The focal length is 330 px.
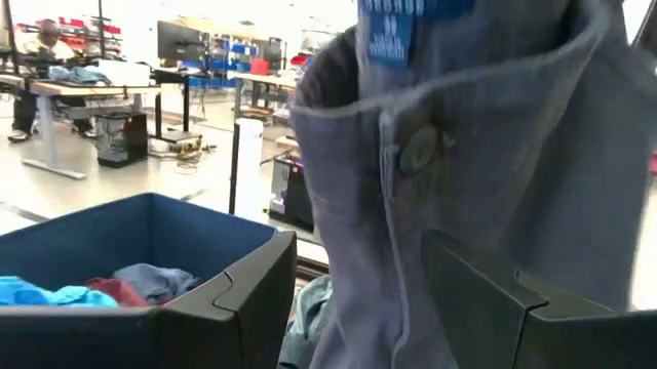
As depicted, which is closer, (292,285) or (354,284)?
(292,285)

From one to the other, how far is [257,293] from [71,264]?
562 mm

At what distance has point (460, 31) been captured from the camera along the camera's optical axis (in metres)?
0.089

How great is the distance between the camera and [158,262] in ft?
1.960

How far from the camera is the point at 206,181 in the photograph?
3437 mm

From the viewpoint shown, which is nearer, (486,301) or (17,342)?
(17,342)

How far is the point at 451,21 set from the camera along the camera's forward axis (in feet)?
0.290

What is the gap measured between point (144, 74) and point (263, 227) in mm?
3722

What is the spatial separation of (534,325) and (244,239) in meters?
0.513

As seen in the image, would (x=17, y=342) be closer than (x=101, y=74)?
Yes

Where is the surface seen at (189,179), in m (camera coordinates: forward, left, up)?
(3.416, 1.455, 0.078)

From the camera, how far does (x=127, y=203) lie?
556mm

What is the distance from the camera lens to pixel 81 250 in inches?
19.43

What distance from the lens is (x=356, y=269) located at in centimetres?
11.4

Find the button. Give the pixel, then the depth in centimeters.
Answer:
(418,150), 9.2 centimeters

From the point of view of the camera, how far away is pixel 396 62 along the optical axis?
3.74 inches

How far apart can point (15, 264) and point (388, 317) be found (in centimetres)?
52.2

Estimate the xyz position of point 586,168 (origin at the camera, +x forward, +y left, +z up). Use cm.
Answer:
(11.2, -8.7, 0.6)
